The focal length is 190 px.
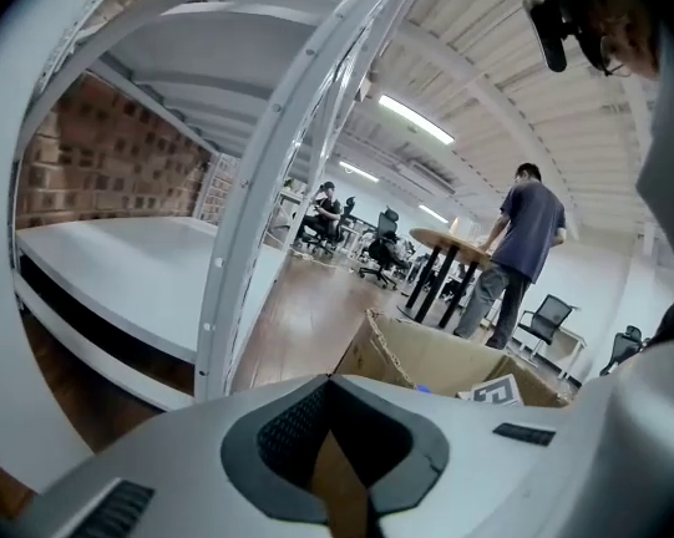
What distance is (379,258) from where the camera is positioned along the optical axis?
2.67 metres

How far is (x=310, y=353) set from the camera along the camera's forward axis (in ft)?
1.90

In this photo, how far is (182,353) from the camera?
17.6cm

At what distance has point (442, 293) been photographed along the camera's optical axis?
4.57 m

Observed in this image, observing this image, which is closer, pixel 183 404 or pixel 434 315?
pixel 183 404

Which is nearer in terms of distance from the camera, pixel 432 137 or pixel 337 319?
pixel 337 319

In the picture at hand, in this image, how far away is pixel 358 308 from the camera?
1.24 meters

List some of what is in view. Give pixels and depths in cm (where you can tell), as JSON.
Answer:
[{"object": "round table", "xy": [456, 242], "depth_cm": 123.1}, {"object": "person", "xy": [525, 239]}]

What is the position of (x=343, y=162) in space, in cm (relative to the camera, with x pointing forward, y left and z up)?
(419.8, -15.4, 256.9)

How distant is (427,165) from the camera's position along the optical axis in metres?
3.66

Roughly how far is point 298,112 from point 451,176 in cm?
474.5

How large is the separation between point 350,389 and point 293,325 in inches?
25.84

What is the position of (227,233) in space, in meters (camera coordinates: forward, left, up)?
(0.121, 0.078, 0.026)

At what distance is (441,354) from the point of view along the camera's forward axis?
0.940ft

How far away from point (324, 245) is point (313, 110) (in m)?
3.25

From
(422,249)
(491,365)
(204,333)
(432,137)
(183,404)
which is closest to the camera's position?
(204,333)

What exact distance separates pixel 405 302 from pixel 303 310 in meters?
1.59

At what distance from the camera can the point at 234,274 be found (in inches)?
5.03
